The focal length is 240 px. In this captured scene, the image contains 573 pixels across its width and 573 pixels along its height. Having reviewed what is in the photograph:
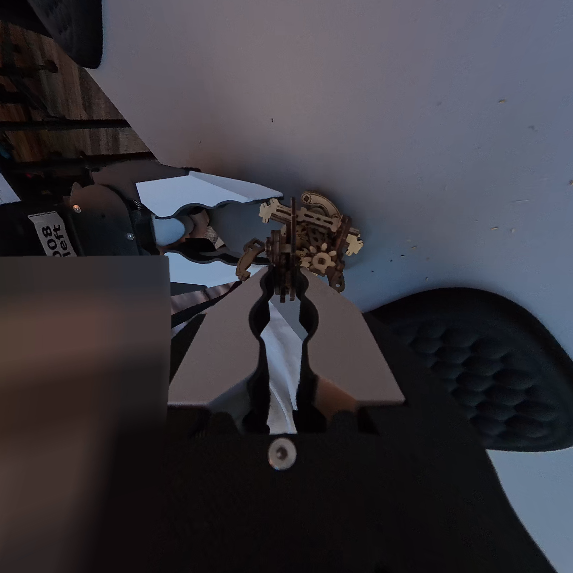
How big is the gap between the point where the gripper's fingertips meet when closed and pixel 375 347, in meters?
0.086

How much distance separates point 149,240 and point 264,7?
0.169 metres

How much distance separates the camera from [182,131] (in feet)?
0.778

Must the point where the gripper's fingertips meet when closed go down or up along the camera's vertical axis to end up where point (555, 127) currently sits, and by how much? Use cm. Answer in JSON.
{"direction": "up", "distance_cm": 5.4}

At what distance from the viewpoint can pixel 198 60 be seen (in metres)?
0.189

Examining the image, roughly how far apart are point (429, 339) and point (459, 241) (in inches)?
2.58

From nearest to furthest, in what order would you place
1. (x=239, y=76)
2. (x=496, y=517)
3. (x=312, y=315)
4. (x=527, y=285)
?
(x=496, y=517) < (x=312, y=315) < (x=527, y=285) < (x=239, y=76)

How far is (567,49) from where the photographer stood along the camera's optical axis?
0.091 meters

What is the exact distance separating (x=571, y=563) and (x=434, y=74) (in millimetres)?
376

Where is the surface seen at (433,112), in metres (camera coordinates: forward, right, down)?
(0.122, 0.075, -0.088)

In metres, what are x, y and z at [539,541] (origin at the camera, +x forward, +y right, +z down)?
(0.207, 0.218, 0.220)

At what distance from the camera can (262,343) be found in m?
0.083

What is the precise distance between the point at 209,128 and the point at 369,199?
16.0 cm

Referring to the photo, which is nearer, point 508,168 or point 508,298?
point 508,168

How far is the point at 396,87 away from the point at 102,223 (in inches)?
8.21

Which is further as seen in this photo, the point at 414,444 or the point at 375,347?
the point at 375,347

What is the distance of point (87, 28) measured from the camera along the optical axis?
231mm

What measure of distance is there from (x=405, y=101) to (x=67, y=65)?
8.319 ft

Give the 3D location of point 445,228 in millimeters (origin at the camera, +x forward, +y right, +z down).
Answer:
(142, 94, -34)

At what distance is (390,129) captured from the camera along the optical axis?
0.136 meters

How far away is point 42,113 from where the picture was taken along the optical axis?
7.100 feet

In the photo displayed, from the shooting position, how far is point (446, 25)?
0.106 meters

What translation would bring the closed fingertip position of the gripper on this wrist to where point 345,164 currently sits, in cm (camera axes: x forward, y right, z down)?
(0.7, 4.1, -6.8)

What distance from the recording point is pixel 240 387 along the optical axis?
6.8cm

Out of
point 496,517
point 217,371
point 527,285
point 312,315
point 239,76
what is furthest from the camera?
point 239,76

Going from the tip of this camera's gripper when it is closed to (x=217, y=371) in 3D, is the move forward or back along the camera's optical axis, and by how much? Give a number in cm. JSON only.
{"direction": "back", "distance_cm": 8.1}

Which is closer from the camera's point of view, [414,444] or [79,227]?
[414,444]
